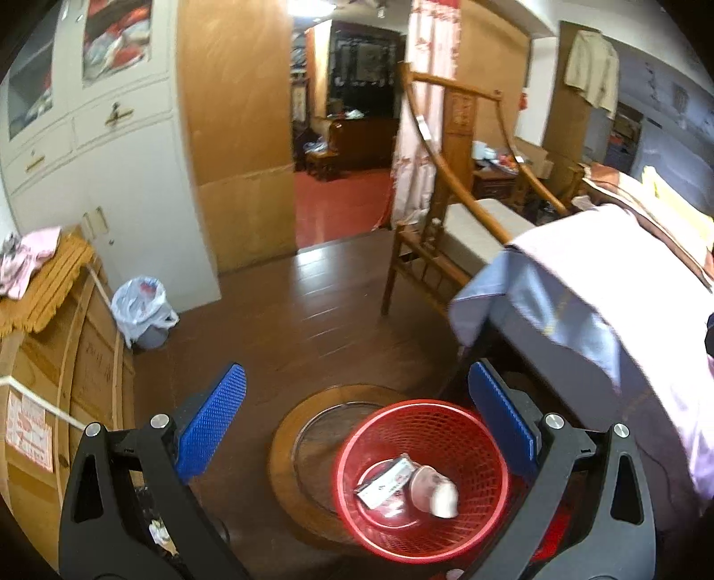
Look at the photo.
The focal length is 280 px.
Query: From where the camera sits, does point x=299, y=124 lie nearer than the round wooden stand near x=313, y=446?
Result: no
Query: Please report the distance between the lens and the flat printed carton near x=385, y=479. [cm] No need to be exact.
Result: The flat printed carton near x=385, y=479 lies at roughly 33 cm from the camera.
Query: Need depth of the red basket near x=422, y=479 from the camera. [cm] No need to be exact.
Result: The z-distance from the camera to the red basket near x=422, y=479 is 32 cm.
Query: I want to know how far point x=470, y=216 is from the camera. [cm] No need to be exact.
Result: The depth of point x=470, y=216 is 88 cm.
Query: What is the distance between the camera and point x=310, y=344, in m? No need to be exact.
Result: The z-distance from the camera to point x=310, y=344 is 1.07 m.
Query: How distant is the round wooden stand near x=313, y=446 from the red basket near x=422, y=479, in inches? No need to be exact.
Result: The distance from the red basket near x=422, y=479 to the round wooden stand near x=313, y=446 is 8 in.
